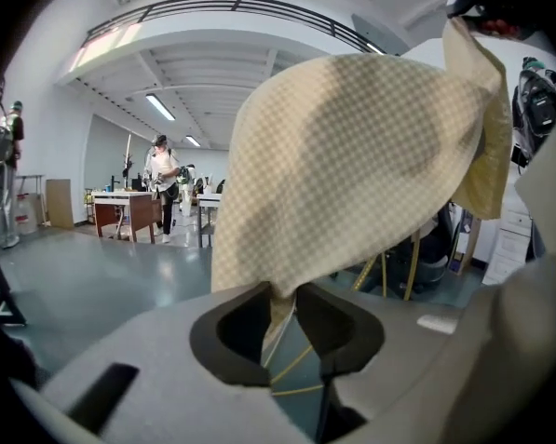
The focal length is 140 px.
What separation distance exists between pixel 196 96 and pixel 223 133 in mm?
1978

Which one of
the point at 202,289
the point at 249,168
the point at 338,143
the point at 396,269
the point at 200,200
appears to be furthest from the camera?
the point at 200,200

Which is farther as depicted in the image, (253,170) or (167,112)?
(167,112)

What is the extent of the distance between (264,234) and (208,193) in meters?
1.294

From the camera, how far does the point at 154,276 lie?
2.377ft

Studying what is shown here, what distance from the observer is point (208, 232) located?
50.90 inches

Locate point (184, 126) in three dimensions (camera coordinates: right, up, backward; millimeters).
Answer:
(-2872, 2893, -3283)

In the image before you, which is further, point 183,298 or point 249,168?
point 183,298

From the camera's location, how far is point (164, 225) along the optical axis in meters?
1.893

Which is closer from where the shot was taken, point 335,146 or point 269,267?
point 335,146

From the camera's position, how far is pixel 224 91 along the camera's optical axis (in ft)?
6.910

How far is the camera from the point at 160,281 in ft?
2.322

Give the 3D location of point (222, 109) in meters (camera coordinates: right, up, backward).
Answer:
(-1.417, 2.805, -2.770)

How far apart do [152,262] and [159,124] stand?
476.5cm

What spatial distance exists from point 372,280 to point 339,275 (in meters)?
0.321

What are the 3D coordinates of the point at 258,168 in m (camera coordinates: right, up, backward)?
(-0.015, 0.040, -0.102)

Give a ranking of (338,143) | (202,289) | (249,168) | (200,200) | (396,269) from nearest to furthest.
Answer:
(338,143) < (249,168) < (396,269) < (202,289) < (200,200)

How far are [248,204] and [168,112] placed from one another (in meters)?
4.020

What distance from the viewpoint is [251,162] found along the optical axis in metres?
0.101

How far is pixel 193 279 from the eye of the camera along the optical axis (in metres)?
0.802

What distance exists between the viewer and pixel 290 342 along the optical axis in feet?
1.527

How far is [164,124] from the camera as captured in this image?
119.17 inches

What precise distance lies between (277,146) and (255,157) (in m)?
0.019
